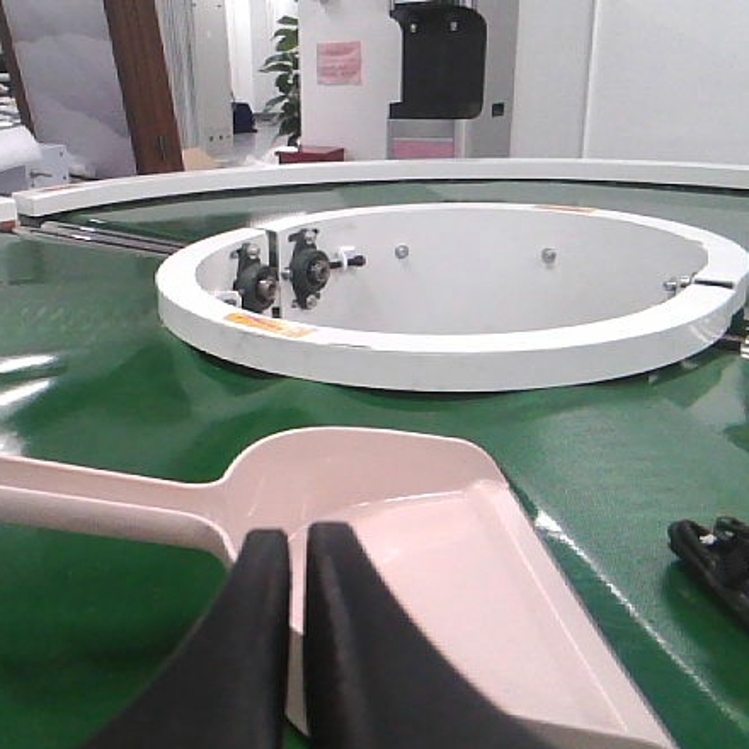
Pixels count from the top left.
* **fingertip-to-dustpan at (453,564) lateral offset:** Right: 83 millimetres
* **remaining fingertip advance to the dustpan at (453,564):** 253 millimetres
